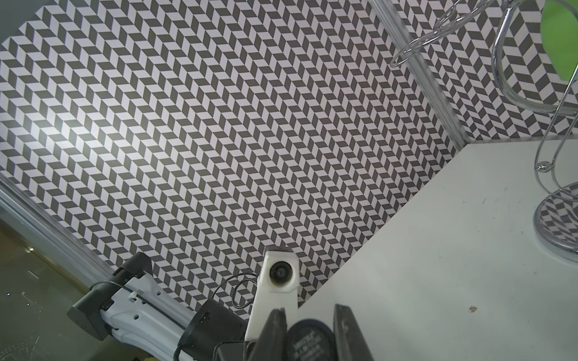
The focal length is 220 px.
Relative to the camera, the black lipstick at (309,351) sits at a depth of 6.8 cm.
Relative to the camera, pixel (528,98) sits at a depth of 44.4 cm.
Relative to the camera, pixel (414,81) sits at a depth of 64.7 cm.
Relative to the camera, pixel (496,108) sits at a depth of 51.8 cm.
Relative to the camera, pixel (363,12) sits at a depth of 60.0 cm.
